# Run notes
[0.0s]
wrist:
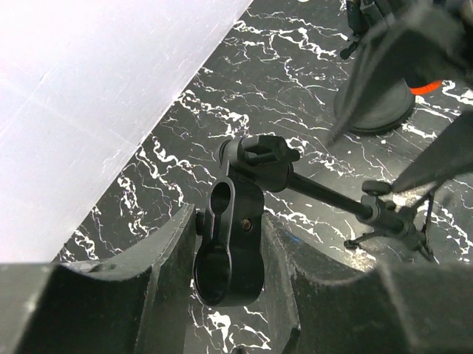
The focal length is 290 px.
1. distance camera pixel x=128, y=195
633mm
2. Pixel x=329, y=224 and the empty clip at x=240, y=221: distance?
323mm
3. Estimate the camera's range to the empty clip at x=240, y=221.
129mm
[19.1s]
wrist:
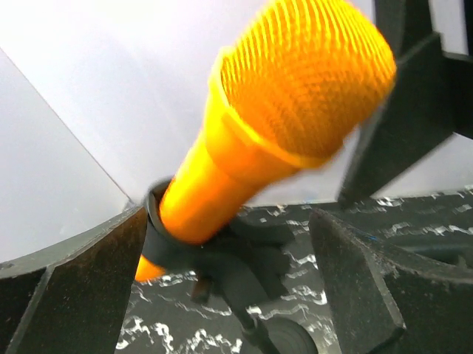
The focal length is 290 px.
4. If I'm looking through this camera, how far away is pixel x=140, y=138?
574mm
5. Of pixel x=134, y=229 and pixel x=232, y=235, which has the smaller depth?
Pixel x=134, y=229
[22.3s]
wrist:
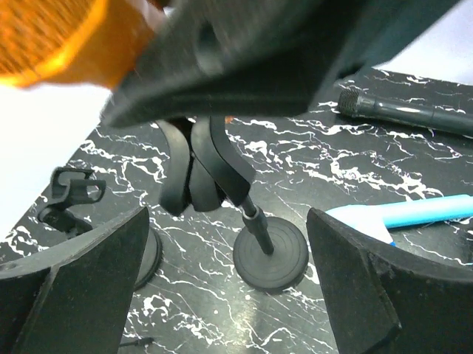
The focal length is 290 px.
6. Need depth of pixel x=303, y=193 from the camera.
473mm
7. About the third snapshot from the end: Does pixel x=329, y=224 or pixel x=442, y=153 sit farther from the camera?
Pixel x=329, y=224
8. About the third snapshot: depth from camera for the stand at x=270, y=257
416mm
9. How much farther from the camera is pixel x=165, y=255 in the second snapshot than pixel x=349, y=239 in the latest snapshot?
63mm
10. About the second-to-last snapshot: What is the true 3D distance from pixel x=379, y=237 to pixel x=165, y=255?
413mm
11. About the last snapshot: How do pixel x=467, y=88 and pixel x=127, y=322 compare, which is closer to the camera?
Pixel x=127, y=322
